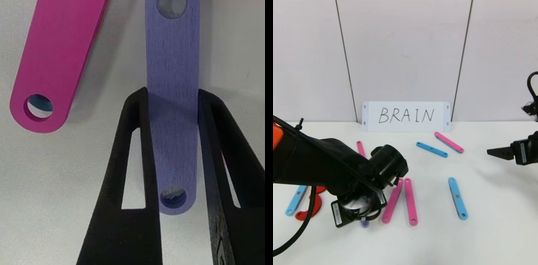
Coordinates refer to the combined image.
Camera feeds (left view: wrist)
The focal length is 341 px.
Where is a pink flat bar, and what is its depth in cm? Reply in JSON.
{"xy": [68, 22], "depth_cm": 10.6}
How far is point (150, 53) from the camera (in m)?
0.11
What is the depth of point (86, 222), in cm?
14.1
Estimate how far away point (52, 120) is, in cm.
11.7
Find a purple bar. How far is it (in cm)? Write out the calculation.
Position in the image: (172, 86)
Endpoints: (147, 95), (198, 95)
Apparent size = 198 − 147 = 51 px
Actual size ≈ 1.7 cm
Distance from the camera = focal length × actual size ÷ apparent size = 341 × 1.7 ÷ 51 = 11.4 cm
